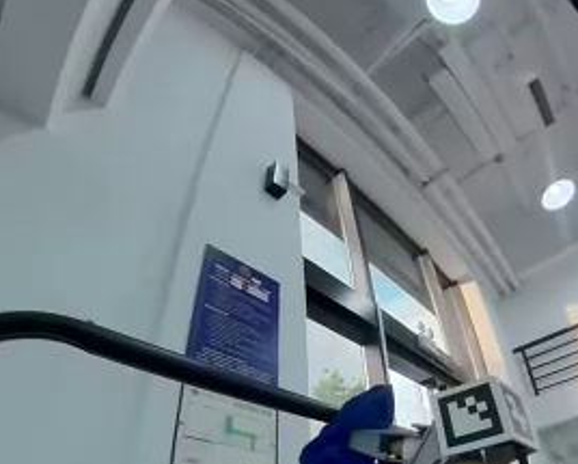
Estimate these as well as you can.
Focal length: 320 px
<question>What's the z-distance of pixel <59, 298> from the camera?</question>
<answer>The depth is 0.630 m.</answer>
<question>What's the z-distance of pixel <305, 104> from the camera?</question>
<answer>The depth is 3.277 m.</answer>
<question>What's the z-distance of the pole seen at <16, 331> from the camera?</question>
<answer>The depth is 0.183 m.</answer>
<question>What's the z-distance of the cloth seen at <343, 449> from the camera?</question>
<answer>The depth is 0.321 m.</answer>
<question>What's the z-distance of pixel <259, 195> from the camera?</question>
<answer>The depth is 1.459 m.</answer>
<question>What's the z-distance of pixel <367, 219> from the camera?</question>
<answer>The depth is 3.758 m.</answer>
